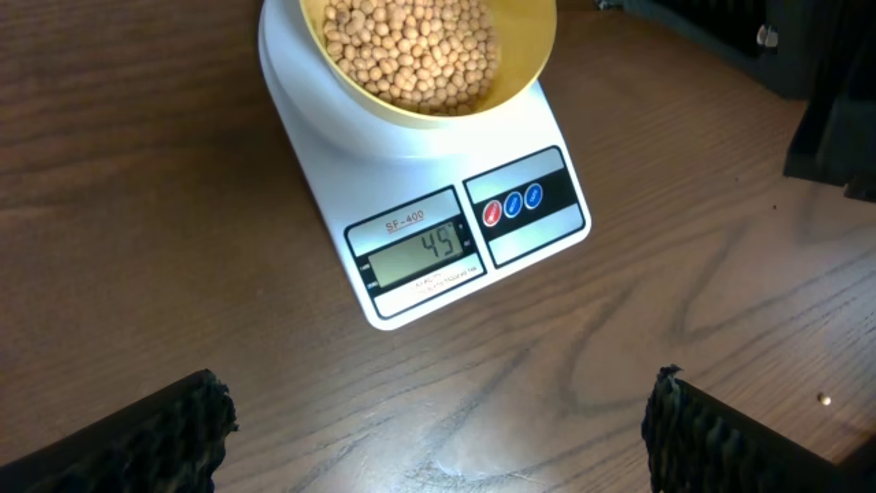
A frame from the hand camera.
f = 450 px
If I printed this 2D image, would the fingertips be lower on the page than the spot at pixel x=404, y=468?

No.

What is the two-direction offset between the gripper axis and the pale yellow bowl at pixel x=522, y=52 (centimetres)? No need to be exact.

Right: 4 cm, up: 6 cm.

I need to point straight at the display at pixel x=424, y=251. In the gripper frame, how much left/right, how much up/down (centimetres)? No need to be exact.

Left: 1 cm, down: 4 cm.

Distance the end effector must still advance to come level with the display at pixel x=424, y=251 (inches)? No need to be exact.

About 6 in.

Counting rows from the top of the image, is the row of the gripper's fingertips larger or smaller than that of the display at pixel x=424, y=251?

Larger.

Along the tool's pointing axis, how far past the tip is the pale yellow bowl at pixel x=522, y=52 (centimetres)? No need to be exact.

About 18 cm.

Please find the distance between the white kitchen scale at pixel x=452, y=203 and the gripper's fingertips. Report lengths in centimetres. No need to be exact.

About 17 cm.

